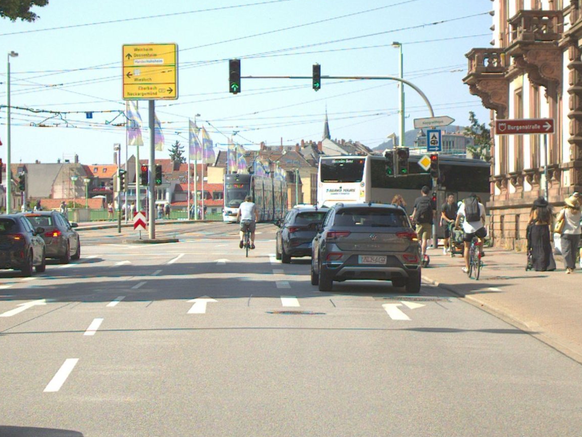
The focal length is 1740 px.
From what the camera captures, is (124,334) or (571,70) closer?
(124,334)

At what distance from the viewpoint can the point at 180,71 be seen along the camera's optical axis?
234 feet

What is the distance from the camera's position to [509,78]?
54.7 m

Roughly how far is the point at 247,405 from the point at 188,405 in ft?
1.44

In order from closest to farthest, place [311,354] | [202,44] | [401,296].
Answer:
1. [311,354]
2. [401,296]
3. [202,44]

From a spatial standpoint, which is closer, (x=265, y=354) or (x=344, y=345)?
(x=265, y=354)

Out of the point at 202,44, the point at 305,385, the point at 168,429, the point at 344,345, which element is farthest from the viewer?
the point at 202,44

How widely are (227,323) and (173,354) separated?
3.99 metres

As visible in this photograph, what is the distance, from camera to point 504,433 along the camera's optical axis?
37.8ft

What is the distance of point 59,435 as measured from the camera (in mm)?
11362

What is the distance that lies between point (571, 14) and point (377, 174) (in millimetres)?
19074

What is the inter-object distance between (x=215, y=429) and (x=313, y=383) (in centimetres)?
298

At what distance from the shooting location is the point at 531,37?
153ft

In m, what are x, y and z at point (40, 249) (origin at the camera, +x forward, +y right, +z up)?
(39.25, -5.67, -0.70)

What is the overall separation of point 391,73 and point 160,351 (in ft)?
138

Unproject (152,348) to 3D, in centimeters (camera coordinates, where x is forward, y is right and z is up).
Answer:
(1791, -143, -133)

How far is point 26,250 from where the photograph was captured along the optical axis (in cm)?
3909

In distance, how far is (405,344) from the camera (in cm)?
1830

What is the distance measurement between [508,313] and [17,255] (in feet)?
56.3

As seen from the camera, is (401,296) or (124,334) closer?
(124,334)

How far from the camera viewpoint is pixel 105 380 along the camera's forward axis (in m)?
14.6

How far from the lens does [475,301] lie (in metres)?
26.9

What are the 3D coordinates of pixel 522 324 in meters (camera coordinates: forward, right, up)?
(21.89, 2.91, -1.32)
